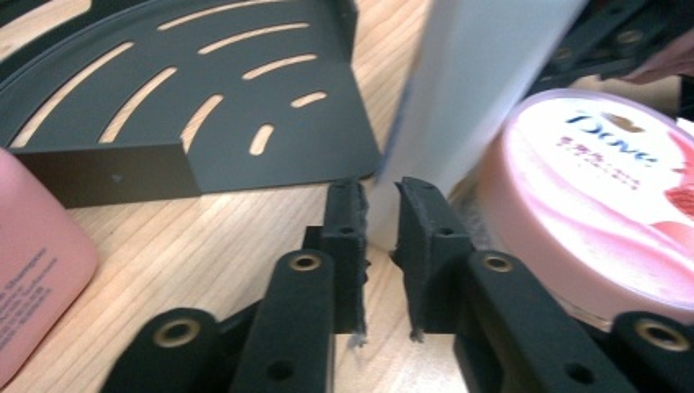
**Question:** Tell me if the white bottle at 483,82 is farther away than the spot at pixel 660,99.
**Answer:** no

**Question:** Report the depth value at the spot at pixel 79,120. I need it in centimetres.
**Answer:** around 19.8 centimetres

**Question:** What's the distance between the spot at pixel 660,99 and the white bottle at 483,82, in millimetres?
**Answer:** around 279 millimetres

